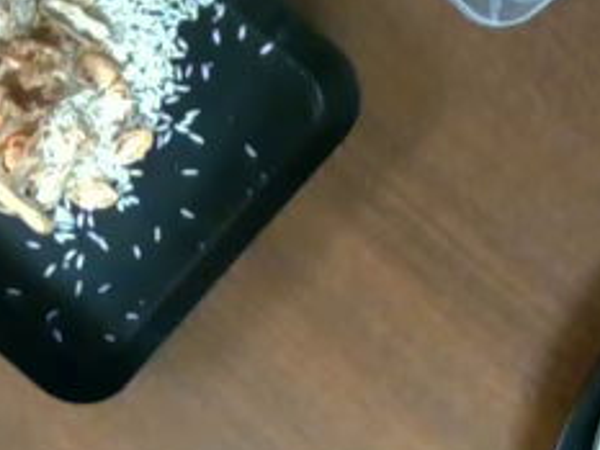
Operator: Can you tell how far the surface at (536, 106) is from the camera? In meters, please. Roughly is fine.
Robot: 0.40 m, roughly.
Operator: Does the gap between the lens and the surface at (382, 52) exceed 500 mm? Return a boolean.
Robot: False
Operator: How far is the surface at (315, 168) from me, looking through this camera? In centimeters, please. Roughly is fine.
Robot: Its depth is about 37 cm.
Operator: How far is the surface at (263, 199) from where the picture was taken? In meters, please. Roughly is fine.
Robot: I'd estimate 0.38 m.
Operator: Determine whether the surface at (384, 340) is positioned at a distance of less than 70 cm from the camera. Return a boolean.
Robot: True
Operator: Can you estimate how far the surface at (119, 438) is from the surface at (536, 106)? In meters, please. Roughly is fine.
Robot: Roughly 0.25 m.
